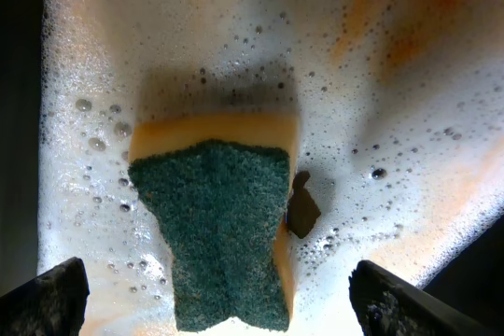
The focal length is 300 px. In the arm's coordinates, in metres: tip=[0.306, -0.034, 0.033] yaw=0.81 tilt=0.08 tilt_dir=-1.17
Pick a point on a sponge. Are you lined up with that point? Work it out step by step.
Sponge: at (212, 210)
Where the gripper would land: (216, 256)
Gap right in the image ≈ -0.001 m
Gap up in the image ≈ 0.018 m
Image right, in the arm's axes = (cos(yaw), sin(yaw)) = (cos(0.81), sin(0.81)) = (0.689, 0.724)
Image up, in the arm's axes = (-sin(yaw), cos(yaw)) = (-0.724, 0.689)
Move = gap right × image right + gap up × image up = -0.001 × (0.689, 0.724) + 0.018 × (-0.724, 0.689) = (-0.014, 0.012) m
New position = tip + move = (0.306, -0.034) + (-0.014, 0.012) = (0.292, -0.022) m
Distance to move = √((-0.014)² + 0.012²) = 0.018 m
Lined up (within 0.02 m)? 0.018 < 0.02, so yes
